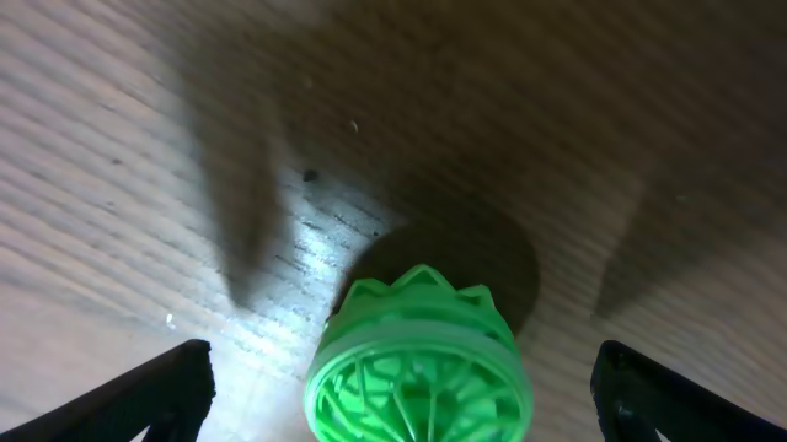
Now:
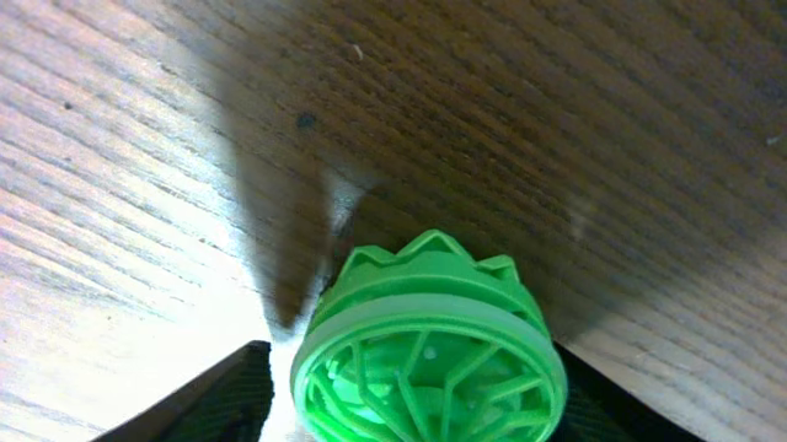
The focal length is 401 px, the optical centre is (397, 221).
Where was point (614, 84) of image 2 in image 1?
[558, 154]
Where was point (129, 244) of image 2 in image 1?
[155, 274]
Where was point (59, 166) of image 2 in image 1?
[103, 208]
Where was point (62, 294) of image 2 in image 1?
[87, 314]
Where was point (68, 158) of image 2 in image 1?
[111, 202]
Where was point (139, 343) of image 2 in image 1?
hidden
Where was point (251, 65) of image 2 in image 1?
[268, 134]
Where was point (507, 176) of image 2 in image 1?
[475, 224]
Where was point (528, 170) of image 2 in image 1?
[492, 219]
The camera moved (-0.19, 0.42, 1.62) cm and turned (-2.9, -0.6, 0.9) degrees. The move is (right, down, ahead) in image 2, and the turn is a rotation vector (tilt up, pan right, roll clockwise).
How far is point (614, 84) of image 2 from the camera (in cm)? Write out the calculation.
Same point in image 1: (558, 154)
Lens distortion: small
With the camera's turn undone = (558, 154) rotated by (2.9, 0.6, -0.9) degrees = (563, 130)
Shift in x = 563 − 614 = -51 px
Pixels from centre = 563 − 397 = 166 px
Depth = (focal length × move right − pixels from centre × move ahead) / shift = (401 × (-0.19) − 166 × 1.62) / (-51) = (-76.19 − 268.92) / (-51) = -345.11 / (-51) = 6.8 cm
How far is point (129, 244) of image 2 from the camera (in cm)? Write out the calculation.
Same point in image 1: (155, 274)
Lens distortion: small
With the camera's turn undone = (155, 274) rotated by (2.9, 0.6, -0.9) degrees = (163, 257)
Shift in x = 163 − 129 = 34 px
Pixels from centre = 163 − 397 = -234 px
Depth = (focal length × move right − pixels from centre × move ahead) / shift = (401 × (-0.19) − (-234) × 1.62) / 34 = (-76.19 − (-379.08)) / 34 = 302.89 / 34 = 8.9 cm
